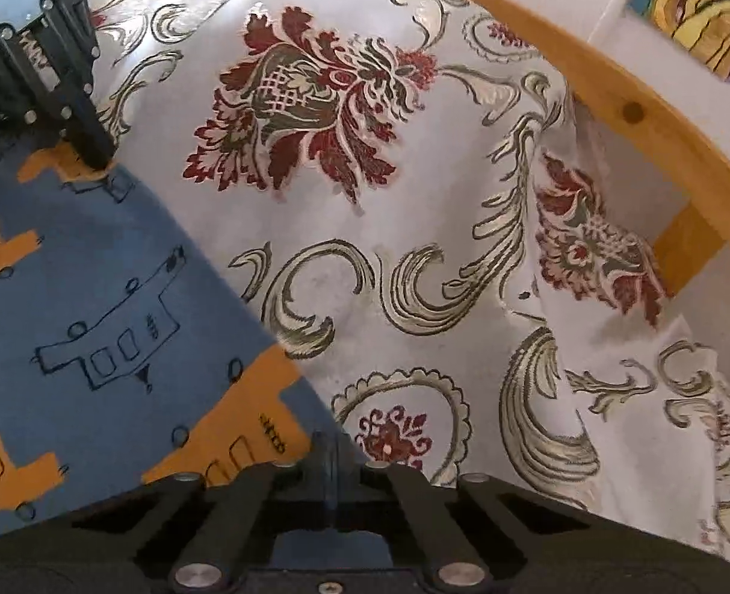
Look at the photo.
[INFO] lens-to-spot at 410,173 distance: 24.6 centimetres.
[INFO] the spot at 541,93 ↔ the spot at 504,210 distance: 13.1 centimetres.
[INFO] closer one (the spot at 558,23, the spot at 268,270): The spot at 268,270.
[INFO] the spot at 504,210 distance to camera: 21.5 centimetres.
[INFO] range to the spot at 258,381: 17.0 centimetres.
[INFO] camera-to-spot at 0,314 distance: 17.2 centimetres.
[INFO] the spot at 541,93 depth from viewpoint: 27.7 centimetres.
